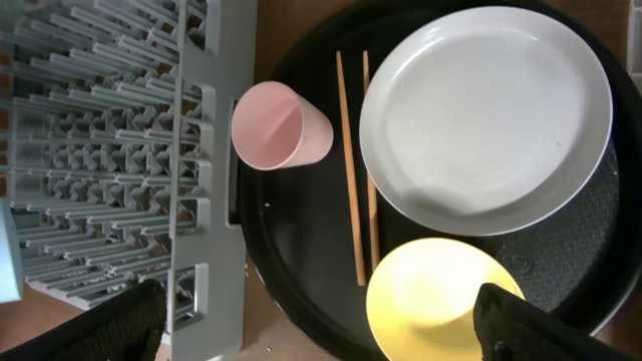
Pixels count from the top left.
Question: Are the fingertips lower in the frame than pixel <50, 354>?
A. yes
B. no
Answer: B

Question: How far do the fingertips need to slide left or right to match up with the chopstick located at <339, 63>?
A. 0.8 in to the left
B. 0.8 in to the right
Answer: B

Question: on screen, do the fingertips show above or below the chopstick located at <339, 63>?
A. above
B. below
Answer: B

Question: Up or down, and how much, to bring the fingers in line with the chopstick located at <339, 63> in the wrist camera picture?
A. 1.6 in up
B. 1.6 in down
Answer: A

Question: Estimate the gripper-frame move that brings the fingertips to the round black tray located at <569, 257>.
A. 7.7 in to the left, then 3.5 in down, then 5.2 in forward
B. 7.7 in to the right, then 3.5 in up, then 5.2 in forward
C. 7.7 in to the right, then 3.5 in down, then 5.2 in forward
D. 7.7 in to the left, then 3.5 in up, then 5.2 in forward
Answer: C

